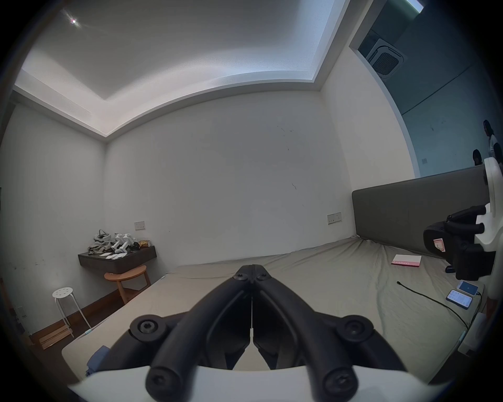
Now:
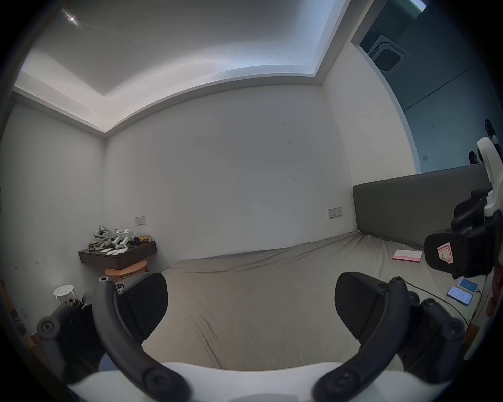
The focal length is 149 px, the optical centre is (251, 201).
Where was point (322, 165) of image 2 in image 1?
[321, 170]
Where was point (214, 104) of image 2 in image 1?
[214, 111]
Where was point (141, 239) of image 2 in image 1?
[140, 244]
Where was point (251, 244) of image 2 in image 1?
[251, 250]
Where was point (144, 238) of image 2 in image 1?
[143, 243]
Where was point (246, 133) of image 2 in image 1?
[245, 139]
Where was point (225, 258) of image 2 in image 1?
[224, 264]
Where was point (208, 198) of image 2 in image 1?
[207, 204]
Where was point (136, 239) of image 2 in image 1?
[135, 243]
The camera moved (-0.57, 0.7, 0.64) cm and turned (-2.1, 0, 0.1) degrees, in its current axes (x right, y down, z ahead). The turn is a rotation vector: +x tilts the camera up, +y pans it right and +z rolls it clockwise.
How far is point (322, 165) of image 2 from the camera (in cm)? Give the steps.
Same point in image 1: (321, 170)
Lens distortion: too large to triangulate
Estimated depth: about 141.7 cm
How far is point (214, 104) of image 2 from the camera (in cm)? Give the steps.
Same point in image 1: (214, 111)
Lens distortion: too large to triangulate
Estimated depth: about 143.5 cm
